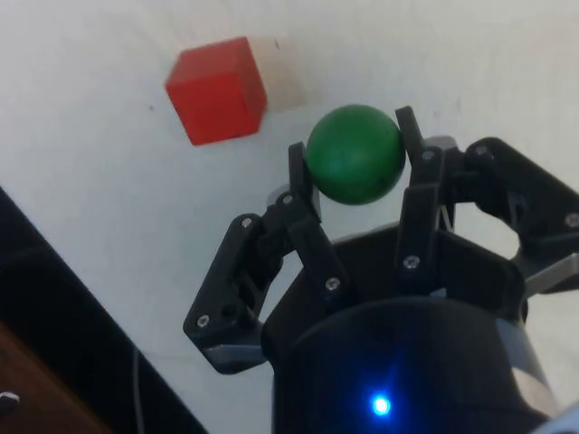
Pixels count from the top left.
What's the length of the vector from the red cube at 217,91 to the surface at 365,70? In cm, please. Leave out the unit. 10.7
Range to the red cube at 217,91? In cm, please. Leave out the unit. 35.2
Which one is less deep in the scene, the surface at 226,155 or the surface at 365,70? surface at 365,70
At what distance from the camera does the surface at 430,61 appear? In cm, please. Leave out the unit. 37.6
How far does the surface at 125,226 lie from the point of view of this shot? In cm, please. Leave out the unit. 52.0
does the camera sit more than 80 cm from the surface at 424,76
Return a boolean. false
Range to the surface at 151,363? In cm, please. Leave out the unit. 68.1
